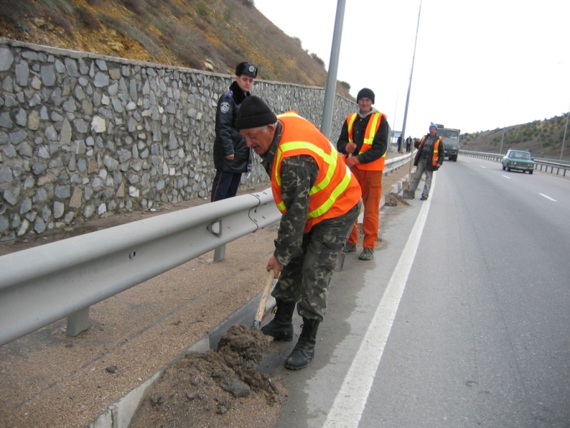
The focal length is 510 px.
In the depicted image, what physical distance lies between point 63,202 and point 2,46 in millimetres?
1969

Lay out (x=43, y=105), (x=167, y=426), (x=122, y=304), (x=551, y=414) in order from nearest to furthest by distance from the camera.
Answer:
(x=167, y=426) → (x=551, y=414) → (x=122, y=304) → (x=43, y=105)

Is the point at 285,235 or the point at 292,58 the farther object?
the point at 292,58

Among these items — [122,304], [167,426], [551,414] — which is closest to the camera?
[167,426]

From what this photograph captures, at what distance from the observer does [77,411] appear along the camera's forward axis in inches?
97.1

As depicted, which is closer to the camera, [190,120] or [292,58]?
[190,120]

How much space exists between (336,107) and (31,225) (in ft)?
65.1

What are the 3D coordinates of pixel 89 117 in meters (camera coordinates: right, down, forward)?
(-2.67, -1.32, 6.95)

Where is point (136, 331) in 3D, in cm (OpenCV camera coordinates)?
(-102, 81, 350)

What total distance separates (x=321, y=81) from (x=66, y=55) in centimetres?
2806

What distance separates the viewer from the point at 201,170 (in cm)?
1003

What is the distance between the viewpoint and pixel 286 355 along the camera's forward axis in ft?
12.3

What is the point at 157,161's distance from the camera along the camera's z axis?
864cm

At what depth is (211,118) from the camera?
10.2 meters

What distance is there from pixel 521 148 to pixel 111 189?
78.7 m

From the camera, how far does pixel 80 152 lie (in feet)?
22.4

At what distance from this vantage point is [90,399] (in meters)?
2.59

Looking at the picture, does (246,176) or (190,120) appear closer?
(190,120)

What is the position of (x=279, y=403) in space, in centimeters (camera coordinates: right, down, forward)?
(-3, 115, 310)

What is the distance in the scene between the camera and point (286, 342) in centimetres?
396

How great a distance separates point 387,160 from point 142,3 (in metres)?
7.82

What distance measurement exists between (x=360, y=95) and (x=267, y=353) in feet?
11.6

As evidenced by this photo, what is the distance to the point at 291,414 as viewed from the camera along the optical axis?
3.00 m
